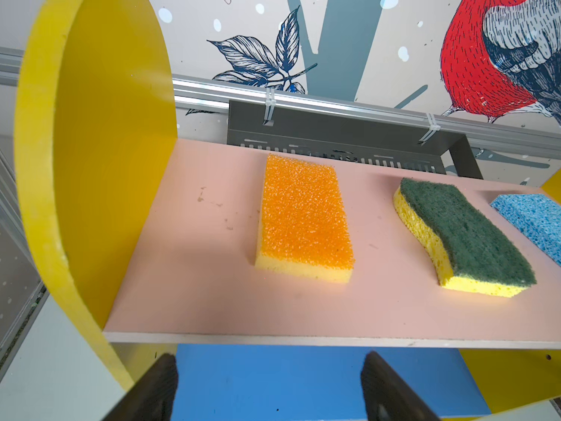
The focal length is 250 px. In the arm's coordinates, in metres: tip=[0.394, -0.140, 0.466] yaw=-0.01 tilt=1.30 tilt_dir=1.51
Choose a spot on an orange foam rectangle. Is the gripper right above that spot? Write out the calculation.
Orange foam rectangle: at (304, 217)
Where the gripper would land: (249, 402)
Error right in the picture ~ 0.036 m
Error up in the picture ~ 0.108 m
Picture right, in the arm's axes = (cos(yaw), sin(yaw)) = (cos(-0.01), sin(-0.01)) = (1.000, -0.010)
Picture up, in the arm's axes = (-sin(yaw), cos(yaw)) = (0.010, 1.000)
Move = error right * picture right + error up * picture up = 0.036 * (1.000, -0.010) + 0.108 * (0.010, 1.000) = (0.037, 0.108) m
Goal = tip + move = (0.394, -0.140) + (0.037, 0.108) = (0.431, -0.032) m
Length of the move = sqrt(0.037**2 + 0.108**2) = 0.114 m
Lined up (within 0.02 m)? 0.114 >= 0.02, so no
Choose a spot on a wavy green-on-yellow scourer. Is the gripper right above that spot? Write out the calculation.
Wavy green-on-yellow scourer: at (465, 236)
Where the gripper would land: (249, 402)
Error right in the picture ~ 0.173 m
Error up in the picture ~ 0.107 m
Picture right, in the arm's axes = (cos(yaw), sin(yaw)) = (cos(-0.01), sin(-0.01)) = (1.000, -0.010)
Picture up, in the arm's axes = (-sin(yaw), cos(yaw)) = (0.010, 1.000)
Move = error right * picture right + error up * picture up = 0.173 * (1.000, -0.010) + 0.107 * (0.010, 1.000) = (0.174, 0.105) m
Goal = tip + move = (0.394, -0.140) + (0.174, 0.105) = (0.568, -0.035) m
Length of the move = sqrt(0.174**2 + 0.105**2) = 0.203 m
Lined up (within 0.02 m)? 0.203 >= 0.02, so no
